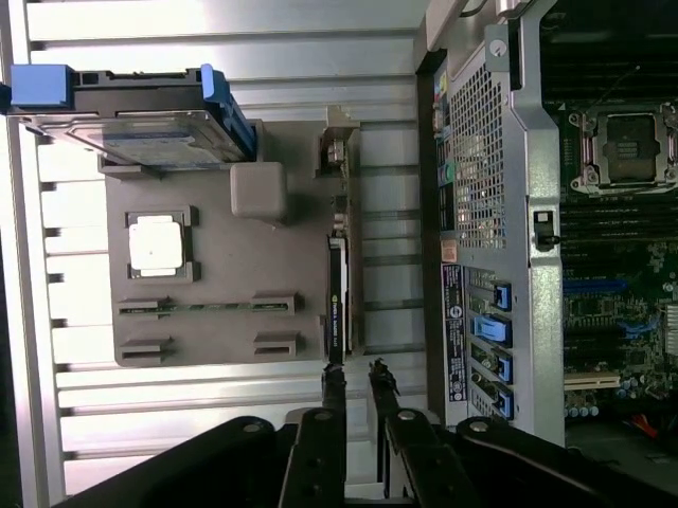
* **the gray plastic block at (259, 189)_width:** 29 mm
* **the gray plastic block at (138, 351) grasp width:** 22 mm
